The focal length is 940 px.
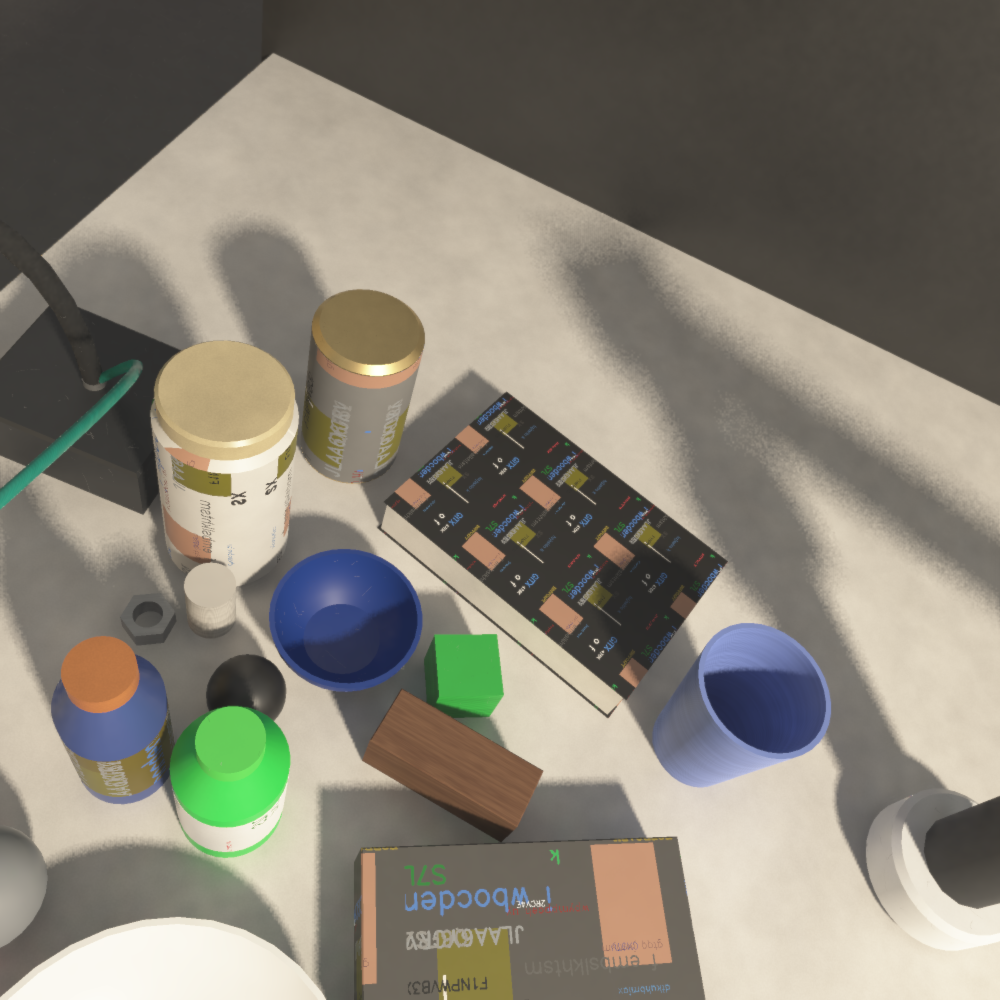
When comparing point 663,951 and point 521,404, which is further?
point 521,404

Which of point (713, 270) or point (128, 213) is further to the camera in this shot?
point (713, 270)

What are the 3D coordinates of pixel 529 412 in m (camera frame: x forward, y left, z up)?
(0.653, -0.021, 0.061)

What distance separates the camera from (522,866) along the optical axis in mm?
486

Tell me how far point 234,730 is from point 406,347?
237 mm

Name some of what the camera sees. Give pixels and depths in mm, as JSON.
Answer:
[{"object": "cup", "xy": [748, 701], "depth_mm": 570}, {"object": "book", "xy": [553, 550], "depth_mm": 597}]

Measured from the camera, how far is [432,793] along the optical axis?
20.40 inches

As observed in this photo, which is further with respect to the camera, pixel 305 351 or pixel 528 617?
pixel 305 351

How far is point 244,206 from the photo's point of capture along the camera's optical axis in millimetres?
740

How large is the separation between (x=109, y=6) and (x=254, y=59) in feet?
1.137

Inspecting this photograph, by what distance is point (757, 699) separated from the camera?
22.18 inches

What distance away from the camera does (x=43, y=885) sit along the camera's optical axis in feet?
1.430

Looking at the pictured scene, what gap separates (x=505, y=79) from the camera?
779 mm

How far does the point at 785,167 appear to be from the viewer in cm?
74.1

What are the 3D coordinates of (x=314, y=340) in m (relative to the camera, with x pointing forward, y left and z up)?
(0.534, 0.106, 0.091)

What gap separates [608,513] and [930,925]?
0.303 meters

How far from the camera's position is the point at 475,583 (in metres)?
0.583

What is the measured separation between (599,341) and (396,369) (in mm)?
264
